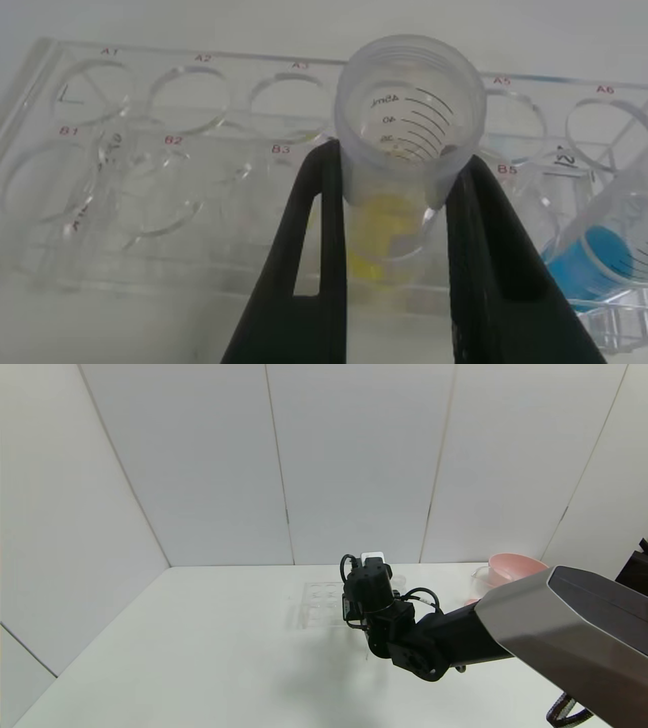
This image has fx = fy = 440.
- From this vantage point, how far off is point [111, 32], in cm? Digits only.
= 29.1
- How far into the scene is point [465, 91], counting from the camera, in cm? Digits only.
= 10.3
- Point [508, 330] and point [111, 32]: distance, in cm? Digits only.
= 30.1
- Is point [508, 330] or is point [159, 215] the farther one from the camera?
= point [159, 215]
